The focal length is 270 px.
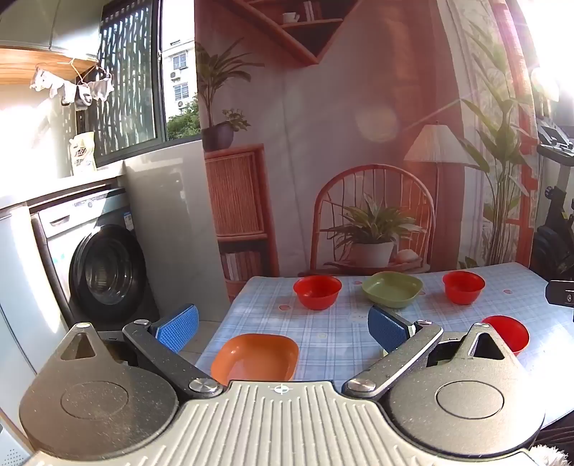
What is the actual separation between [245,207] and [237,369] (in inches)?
19.48

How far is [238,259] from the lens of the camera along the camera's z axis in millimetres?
860

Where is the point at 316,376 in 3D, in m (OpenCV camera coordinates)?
(0.058, 0.237, 0.408)

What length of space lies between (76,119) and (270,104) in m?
1.441

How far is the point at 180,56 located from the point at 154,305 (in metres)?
1.423

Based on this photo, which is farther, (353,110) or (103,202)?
(103,202)

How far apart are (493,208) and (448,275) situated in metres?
0.360

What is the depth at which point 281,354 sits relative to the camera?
1.441 feet

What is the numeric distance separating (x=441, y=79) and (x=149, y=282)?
162.7 centimetres

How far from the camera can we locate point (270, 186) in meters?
0.763

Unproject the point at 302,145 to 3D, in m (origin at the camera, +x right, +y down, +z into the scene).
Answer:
(0.055, -0.258, 0.707)

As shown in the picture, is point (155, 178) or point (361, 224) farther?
point (155, 178)

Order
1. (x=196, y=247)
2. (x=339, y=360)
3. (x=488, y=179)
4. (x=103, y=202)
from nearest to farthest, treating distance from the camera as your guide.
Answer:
(x=339, y=360), (x=488, y=179), (x=103, y=202), (x=196, y=247)

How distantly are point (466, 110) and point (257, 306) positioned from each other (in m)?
0.818

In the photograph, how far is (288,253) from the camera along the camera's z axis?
0.831 m

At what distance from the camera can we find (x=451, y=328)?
0.446 meters

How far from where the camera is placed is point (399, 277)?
2.022 ft

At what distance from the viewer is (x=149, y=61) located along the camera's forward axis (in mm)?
1135

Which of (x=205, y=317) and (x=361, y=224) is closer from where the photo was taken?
(x=361, y=224)

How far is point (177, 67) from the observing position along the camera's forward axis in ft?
3.779

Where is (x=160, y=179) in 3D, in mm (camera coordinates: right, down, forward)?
(-589, -281, 1161)

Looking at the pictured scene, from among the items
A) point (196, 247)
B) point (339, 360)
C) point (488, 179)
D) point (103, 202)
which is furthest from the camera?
point (196, 247)

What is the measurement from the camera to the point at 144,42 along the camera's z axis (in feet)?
3.565
